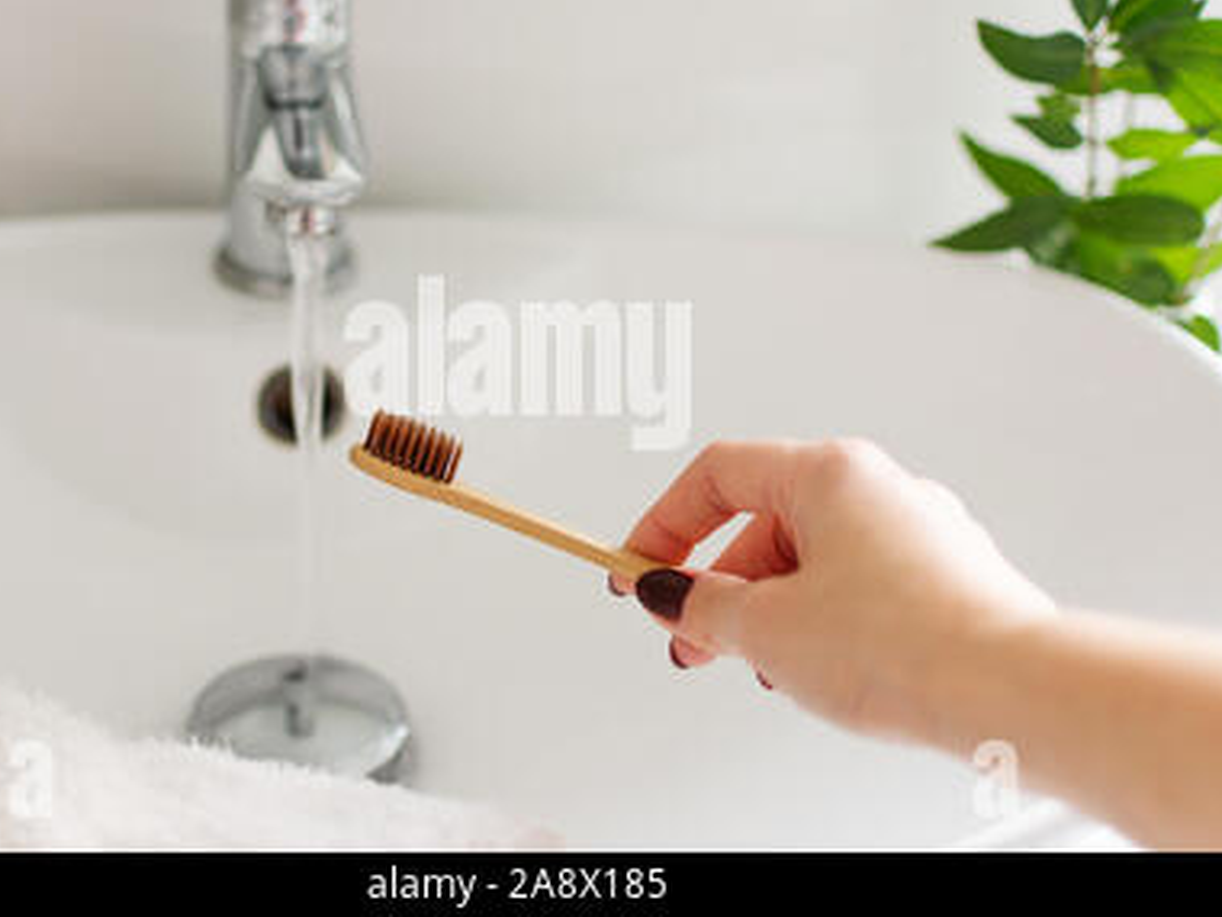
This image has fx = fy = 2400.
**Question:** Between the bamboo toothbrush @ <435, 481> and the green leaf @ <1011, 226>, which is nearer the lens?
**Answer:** the bamboo toothbrush

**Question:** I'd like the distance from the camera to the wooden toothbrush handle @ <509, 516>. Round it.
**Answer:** about 72 cm

